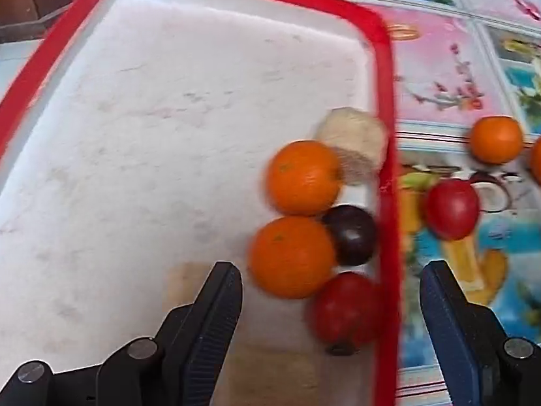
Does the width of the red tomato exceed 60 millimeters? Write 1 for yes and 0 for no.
0
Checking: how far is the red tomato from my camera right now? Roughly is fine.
151 millimeters.
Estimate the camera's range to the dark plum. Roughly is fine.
176 millimeters.
